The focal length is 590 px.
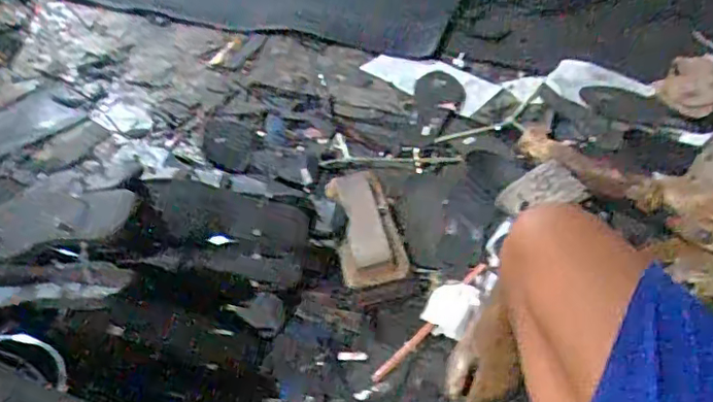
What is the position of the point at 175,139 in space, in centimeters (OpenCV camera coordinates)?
(-32.6, -11.1, 106.1)

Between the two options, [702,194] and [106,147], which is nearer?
[702,194]

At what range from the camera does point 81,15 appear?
1.39 meters

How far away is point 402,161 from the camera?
1047 millimetres

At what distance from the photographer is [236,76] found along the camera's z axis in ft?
3.92

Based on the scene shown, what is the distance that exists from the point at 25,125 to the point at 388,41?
769mm

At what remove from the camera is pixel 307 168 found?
100.1 centimetres

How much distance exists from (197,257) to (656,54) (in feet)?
3.26

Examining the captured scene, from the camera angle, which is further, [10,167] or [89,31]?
[89,31]

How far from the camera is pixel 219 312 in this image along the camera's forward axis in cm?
74.9

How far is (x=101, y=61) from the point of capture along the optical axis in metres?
1.26

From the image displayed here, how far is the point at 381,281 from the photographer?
0.79 meters

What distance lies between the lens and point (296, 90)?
1.20 meters

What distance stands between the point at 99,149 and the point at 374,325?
0.63 meters

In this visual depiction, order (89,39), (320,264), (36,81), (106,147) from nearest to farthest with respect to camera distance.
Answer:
(320,264) < (106,147) < (36,81) < (89,39)

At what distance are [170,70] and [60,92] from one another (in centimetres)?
22.7

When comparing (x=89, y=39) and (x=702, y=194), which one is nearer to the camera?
(x=702, y=194)

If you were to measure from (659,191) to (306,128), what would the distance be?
0.61 m

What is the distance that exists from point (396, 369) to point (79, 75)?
0.94 m

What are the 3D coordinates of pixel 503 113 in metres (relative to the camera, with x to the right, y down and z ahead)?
(0.288, -0.171, 1.152)

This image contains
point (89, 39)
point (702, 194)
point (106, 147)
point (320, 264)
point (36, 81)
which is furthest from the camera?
point (89, 39)

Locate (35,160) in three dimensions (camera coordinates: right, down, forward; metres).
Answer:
(-0.595, -0.075, 1.090)

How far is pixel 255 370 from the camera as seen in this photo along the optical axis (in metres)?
0.73
